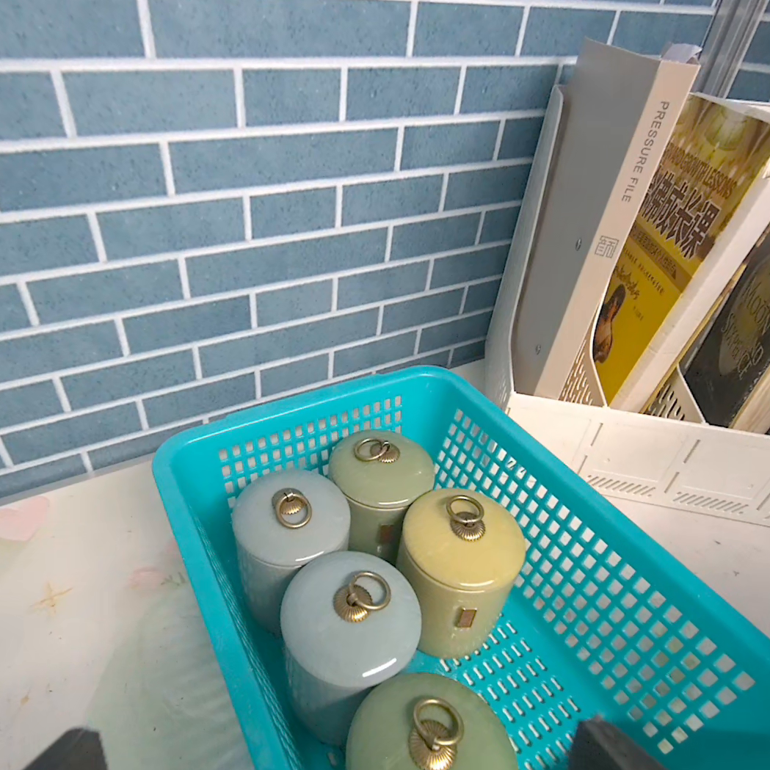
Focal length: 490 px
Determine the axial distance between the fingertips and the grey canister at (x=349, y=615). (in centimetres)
In the gripper's forward direction, the gap from the tips to the grey canister at (x=349, y=615) measures 14.0cm.

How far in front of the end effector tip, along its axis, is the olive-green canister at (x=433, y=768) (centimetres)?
For the fingertips to be even with the olive-green canister at (x=433, y=768), the arm must advance 7.3cm.

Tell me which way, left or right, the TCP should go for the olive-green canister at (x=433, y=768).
For alignment with the olive-green canister at (x=433, y=768), the direction of travel is right.

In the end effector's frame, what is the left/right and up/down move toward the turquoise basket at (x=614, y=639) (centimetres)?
The alignment correction needed for the turquoise basket at (x=614, y=639) in gripper coordinates is 18.1cm to the right and 15.8cm down.

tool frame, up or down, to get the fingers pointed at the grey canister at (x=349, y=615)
For pointing at the grey canister at (x=349, y=615), the required vertical shift in the end effector's frame is down.

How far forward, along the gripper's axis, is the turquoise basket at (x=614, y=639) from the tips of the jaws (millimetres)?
Ignoring sideways offset, the turquoise basket at (x=614, y=639) is ahead of the fingertips along the tool axis by 172mm.

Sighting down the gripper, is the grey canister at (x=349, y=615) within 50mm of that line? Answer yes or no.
No.

